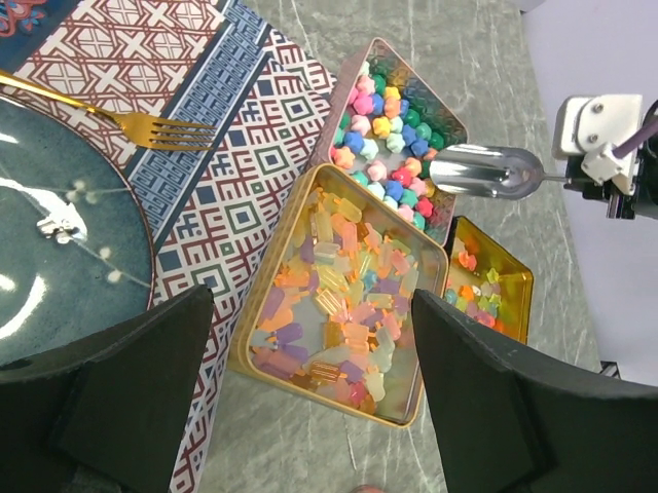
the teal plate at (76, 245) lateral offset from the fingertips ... left: 158 mm
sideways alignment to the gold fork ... left: 131 mm
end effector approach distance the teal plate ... 83 mm
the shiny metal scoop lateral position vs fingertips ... right: 194 mm
